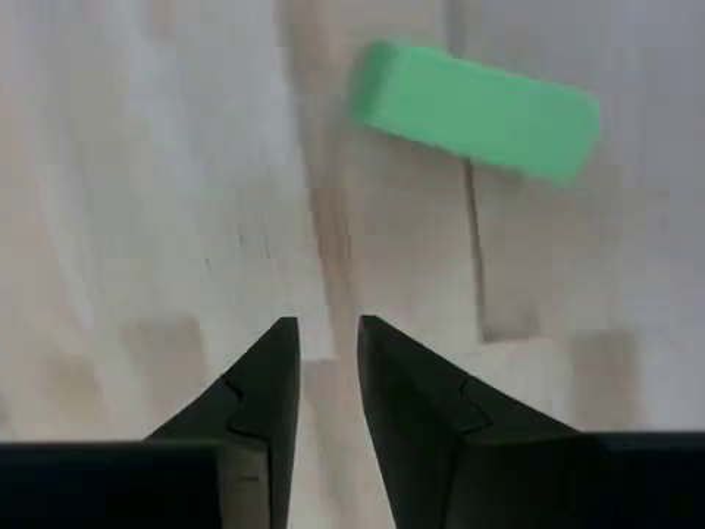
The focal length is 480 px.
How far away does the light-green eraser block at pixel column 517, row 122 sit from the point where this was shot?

About 10.9 centimetres.

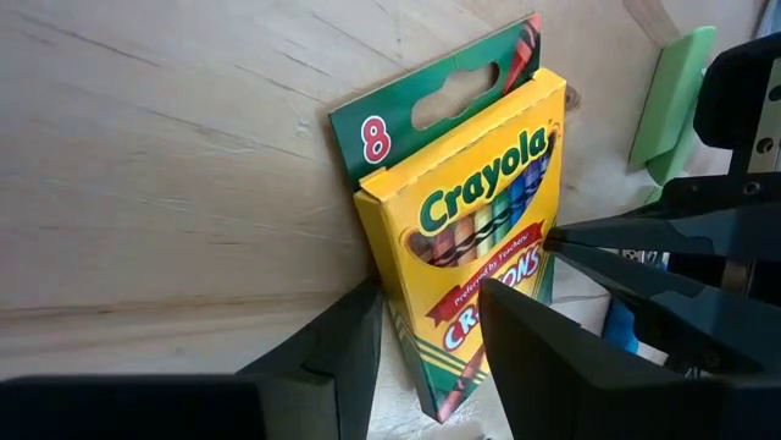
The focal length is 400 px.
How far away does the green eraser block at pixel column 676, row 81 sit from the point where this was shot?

About 16.1 centimetres.

